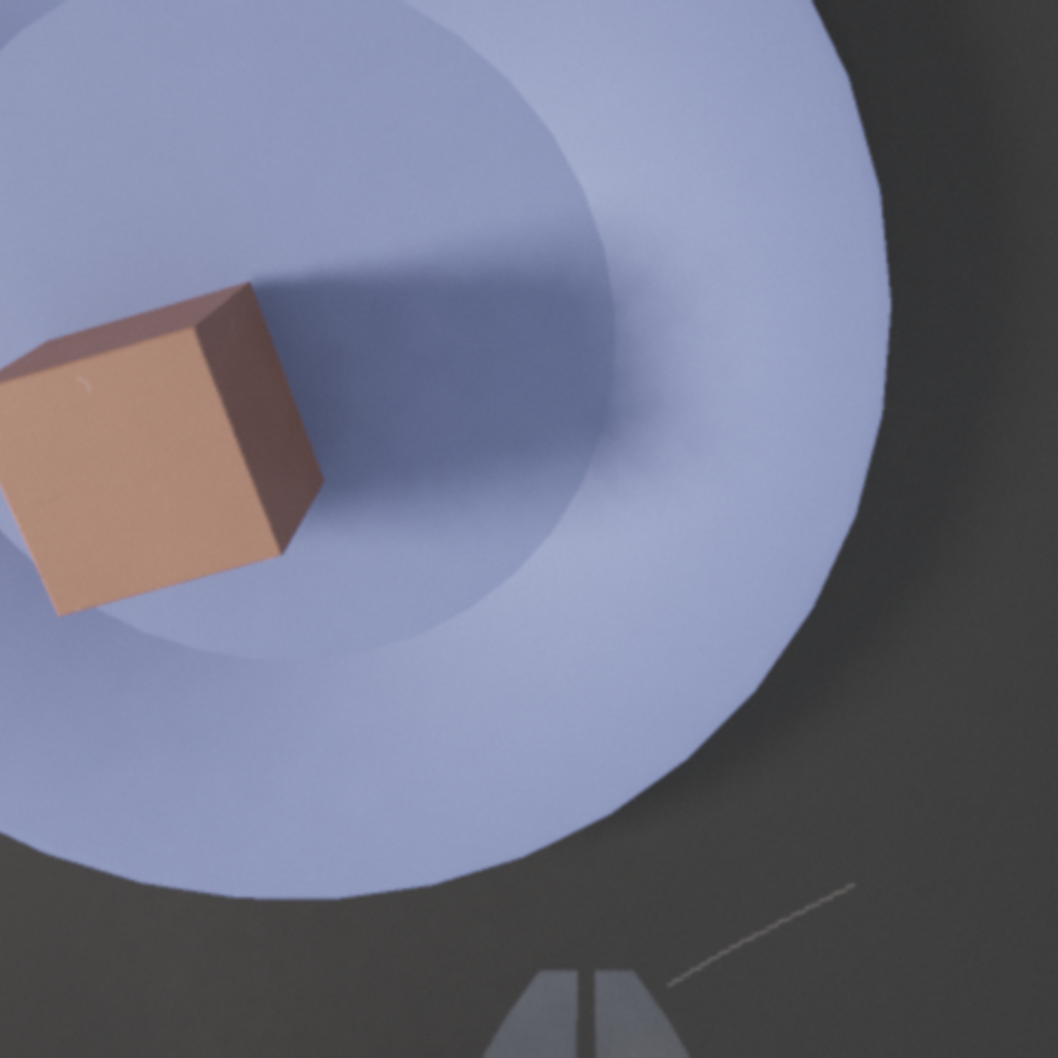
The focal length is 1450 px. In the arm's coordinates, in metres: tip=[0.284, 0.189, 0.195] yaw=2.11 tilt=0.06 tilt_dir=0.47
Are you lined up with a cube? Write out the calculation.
Cube: pixel (148, 448)
Spot straight below the gripper: (591, 423)
Offset right in the picture ≈ -0.073 m
Offset up in the picture ≈ 0.006 m
Picture right, in the arm's axes = (cos(yaw), sin(yaw)) = (cos(2.11), sin(2.11)) = (-0.513, 0.858)
Picture up, in the arm's axes = (-sin(yaw), cos(yaw)) = (-0.858, -0.513)
Move = offset right × picture right + offset up × picture up = -0.073 × (-0.513, 0.858) + 0.006 × (-0.858, -0.513) = (0.032, -0.066) m
Goal = tip + move = (0.284, 0.189) + (0.032, -0.066) = (0.316, 0.123) m
Length of the move = √(0.032² + (-0.066)²) = 0.073 m
Lined up (within 0.02 m)? 0.073 ≥ 0.02, so no
